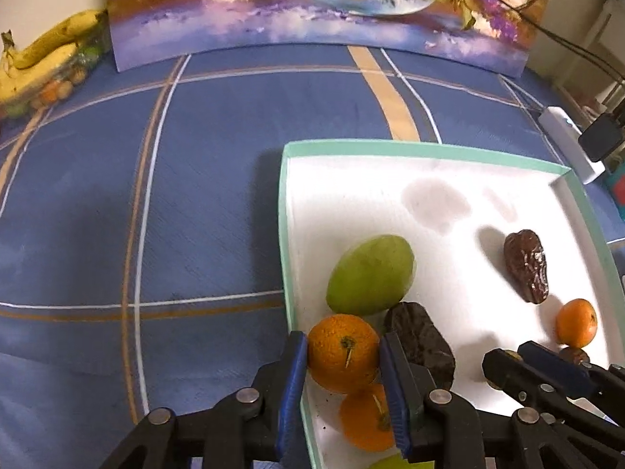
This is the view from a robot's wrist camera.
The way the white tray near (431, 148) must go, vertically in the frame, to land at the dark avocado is down.
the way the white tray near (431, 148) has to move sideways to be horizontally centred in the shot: left.
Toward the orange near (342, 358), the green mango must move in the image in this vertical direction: down.
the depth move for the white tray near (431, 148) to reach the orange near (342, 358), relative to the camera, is closer
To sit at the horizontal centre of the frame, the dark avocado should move left.
